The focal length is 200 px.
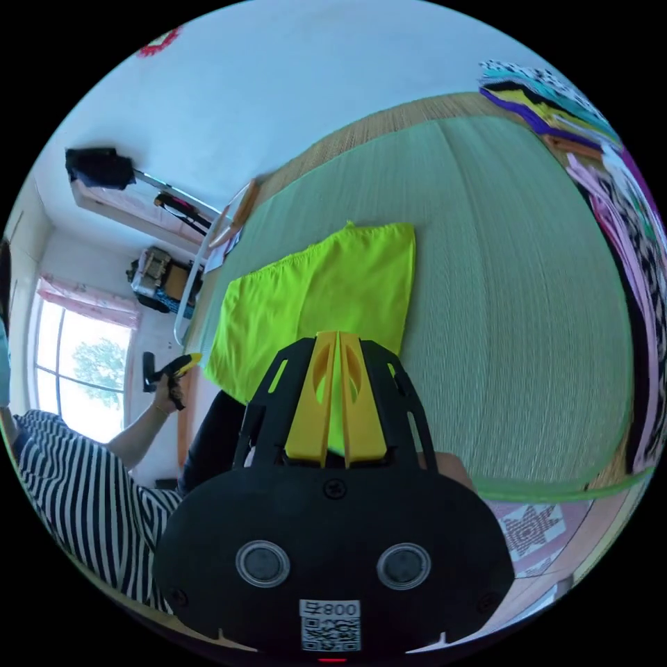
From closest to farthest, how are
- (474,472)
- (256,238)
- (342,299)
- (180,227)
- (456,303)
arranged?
(474,472)
(456,303)
(342,299)
(256,238)
(180,227)

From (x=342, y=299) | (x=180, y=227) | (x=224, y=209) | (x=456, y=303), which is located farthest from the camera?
(x=180, y=227)

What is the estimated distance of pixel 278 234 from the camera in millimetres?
788

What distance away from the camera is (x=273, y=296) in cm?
64.8

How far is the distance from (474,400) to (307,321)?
0.401 meters

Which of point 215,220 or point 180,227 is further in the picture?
point 180,227

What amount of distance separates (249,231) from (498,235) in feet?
4.188

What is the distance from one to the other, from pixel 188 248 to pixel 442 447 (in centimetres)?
374.1

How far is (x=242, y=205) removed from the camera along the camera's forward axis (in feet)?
3.650

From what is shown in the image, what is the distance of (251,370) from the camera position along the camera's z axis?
0.601 metres

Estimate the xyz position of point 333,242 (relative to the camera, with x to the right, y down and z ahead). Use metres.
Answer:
(-0.013, -0.261, 0.486)

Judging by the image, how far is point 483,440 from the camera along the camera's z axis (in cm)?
23.9

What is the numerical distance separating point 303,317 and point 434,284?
0.321m

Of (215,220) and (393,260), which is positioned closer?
(393,260)

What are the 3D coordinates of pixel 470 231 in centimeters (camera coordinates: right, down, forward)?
(27.6, -22.8, 31.4)

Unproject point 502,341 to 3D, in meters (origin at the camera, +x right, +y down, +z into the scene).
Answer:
(0.272, 0.001, 0.255)

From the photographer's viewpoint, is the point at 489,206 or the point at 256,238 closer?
the point at 489,206

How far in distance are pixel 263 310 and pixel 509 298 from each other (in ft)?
2.267

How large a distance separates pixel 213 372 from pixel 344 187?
914 millimetres

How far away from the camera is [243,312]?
0.752m

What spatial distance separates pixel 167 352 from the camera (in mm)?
3322

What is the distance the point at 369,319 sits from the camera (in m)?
0.396

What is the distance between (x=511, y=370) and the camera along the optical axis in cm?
23.8
